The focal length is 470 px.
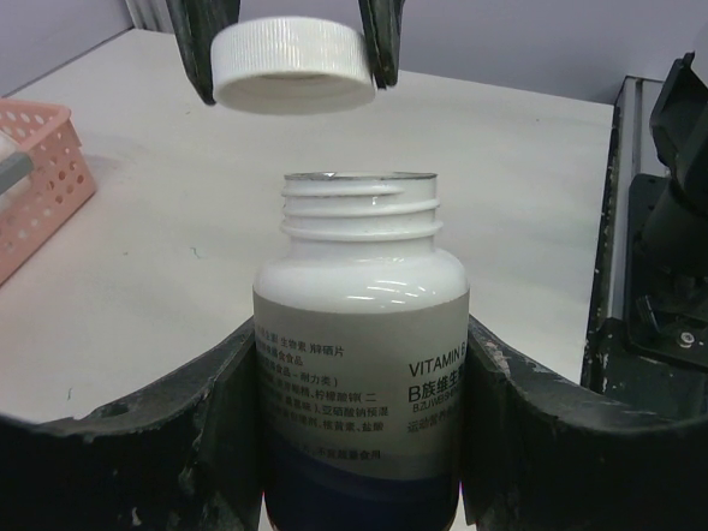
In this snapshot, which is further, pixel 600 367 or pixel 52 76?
pixel 52 76

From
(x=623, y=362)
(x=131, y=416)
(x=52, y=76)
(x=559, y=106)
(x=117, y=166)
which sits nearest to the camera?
(x=131, y=416)

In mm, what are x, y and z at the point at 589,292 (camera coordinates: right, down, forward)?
(176, 20, 343)

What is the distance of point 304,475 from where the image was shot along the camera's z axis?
97 mm

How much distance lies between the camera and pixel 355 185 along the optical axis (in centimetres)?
8.8

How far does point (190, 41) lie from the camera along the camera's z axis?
107 millimetres

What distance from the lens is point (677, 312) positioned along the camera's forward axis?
0.310 meters

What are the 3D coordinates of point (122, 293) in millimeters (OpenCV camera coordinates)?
(-179, 22, 366)

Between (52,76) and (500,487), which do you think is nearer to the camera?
(500,487)

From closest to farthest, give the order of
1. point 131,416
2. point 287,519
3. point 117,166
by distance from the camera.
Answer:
point 131,416
point 287,519
point 117,166

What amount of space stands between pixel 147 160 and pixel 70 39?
36.4 cm

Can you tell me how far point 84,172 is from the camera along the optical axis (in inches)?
16.97

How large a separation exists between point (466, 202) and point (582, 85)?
0.305m

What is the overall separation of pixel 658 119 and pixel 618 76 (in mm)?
320

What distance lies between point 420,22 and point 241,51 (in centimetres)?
58.9

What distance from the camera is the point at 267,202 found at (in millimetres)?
430

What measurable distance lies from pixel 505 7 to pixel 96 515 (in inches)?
25.25

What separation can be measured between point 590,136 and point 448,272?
46.3cm

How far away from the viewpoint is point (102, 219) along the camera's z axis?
1.398 ft

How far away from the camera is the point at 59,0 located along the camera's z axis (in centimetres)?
65.8

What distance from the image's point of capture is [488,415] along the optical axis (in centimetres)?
9.2

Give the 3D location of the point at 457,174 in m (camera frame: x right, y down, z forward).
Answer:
(0.099, -0.087, 0.443)

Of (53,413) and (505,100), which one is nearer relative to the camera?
(53,413)
